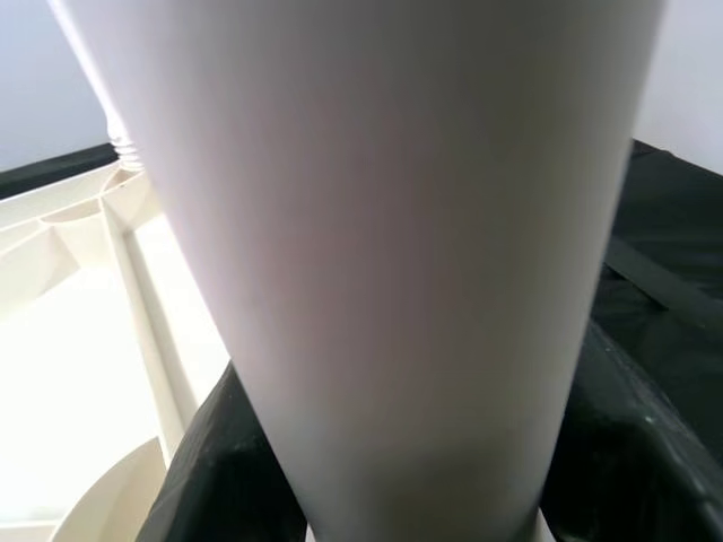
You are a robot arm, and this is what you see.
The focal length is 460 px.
From the camera's viewpoint, the farther of the spot at pixel (365, 317) and the spot at pixel (19, 424) is the spot at pixel (19, 424).
The camera depth at the spot at pixel (212, 417) is 6.2 cm.
The depth of the spot at pixel (568, 422) is 5.9 cm.
Comparing the spot at pixel (659, 294) and the spot at pixel (55, 409), the smaller distance from the camera belongs to the spot at pixel (55, 409).
The distance between the lens and the spot at pixel (601, 45) is 4.1 cm.
The straight-line distance between the spot at pixel (55, 409) and the spot at pixel (365, 317) is 24.0 cm.
Taking depth into account, the spot at pixel (568, 422) and the spot at pixel (601, 45) are 4.4 cm apart.
